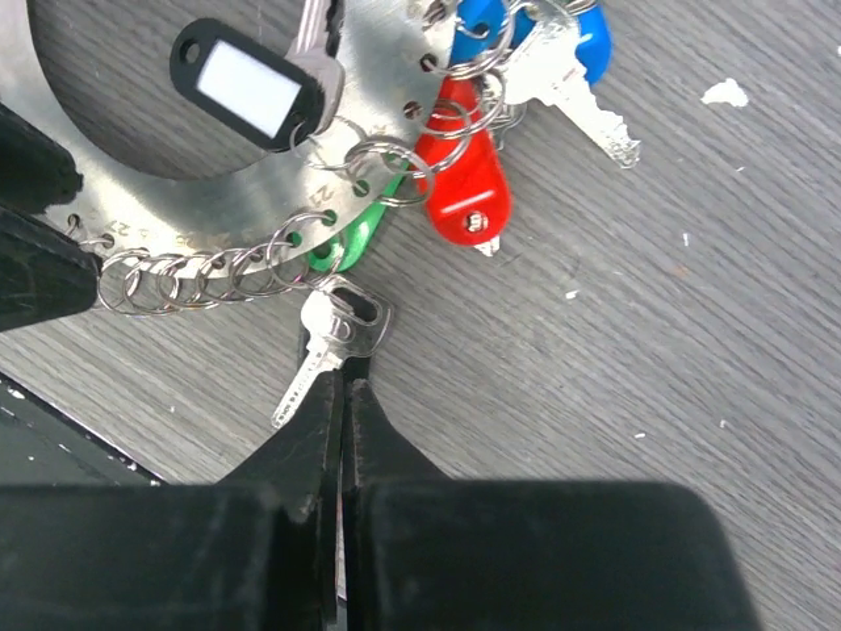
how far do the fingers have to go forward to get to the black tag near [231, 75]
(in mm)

60 mm.

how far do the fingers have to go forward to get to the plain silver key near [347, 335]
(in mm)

22 mm.

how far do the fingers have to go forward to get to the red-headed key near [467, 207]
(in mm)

37 mm.

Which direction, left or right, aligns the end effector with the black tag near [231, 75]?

Left.

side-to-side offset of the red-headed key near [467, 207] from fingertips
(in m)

Right: 0.033 m.

